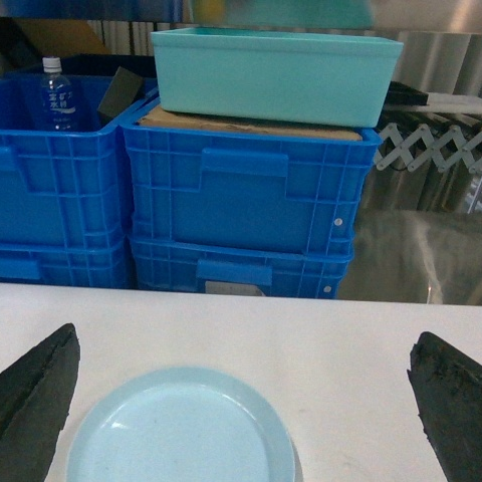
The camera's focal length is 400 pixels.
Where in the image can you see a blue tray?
182,433

